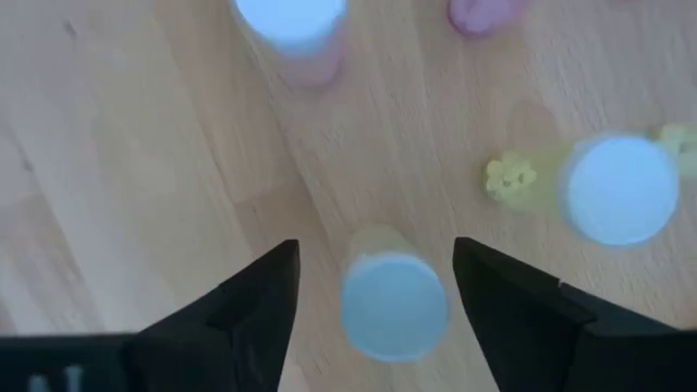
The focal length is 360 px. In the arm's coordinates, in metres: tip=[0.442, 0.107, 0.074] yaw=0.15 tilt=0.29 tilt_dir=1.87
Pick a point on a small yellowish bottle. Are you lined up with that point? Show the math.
Small yellowish bottle: at (393, 299)
Where the gripper would land: (382, 256)
Error right in the picture ≈ 0.001 m
Error up in the picture ≈ -0.004 m
Picture right, in the arm's axes = (cos(yaw), sin(yaw)) = (cos(0.15), sin(0.15)) = (0.989, 0.149)
Picture up, in the arm's axes = (-sin(yaw), cos(yaw)) = (-0.149, 0.989)
Move = error right * picture right + error up * picture up = 0.001 * (0.989, 0.149) + (-0.004) * (-0.149, 0.989) = (0.002, -0.004) m
Target = tip + move = (0.442, 0.107) + (0.002, -0.004) = (0.444, 0.103) m
Distance to move = sqrt(0.002^2 + (-0.004)^2) = 0.004 m
Lined up (within 0.02 m)? 0.004 < 0.02, so yes
